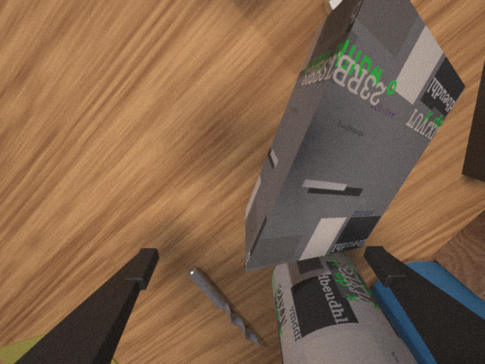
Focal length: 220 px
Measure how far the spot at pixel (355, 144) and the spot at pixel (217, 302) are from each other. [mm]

158

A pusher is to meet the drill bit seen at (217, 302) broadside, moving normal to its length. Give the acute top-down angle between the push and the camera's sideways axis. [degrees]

36

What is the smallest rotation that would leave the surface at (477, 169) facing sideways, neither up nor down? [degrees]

0

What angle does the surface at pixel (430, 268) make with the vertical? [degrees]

0

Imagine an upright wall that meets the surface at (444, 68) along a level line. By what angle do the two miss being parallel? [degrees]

57

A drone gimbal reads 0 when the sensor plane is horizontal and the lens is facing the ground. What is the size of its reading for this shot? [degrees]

21

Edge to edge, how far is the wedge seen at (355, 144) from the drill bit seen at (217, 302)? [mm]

63

